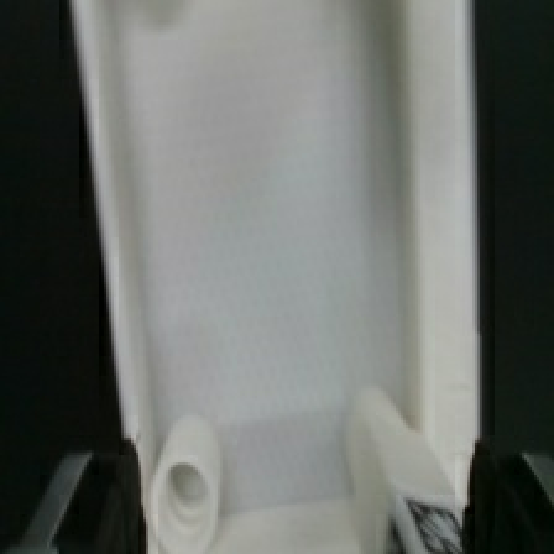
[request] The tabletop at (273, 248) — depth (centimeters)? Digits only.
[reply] 20.8
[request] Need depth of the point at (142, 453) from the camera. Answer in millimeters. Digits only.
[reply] 201
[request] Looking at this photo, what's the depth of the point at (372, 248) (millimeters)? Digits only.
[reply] 210
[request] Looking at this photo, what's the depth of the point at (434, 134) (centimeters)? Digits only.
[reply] 18.0
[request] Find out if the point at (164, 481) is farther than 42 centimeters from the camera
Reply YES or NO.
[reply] NO
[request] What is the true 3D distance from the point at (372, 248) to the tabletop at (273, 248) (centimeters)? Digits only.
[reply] 5.3
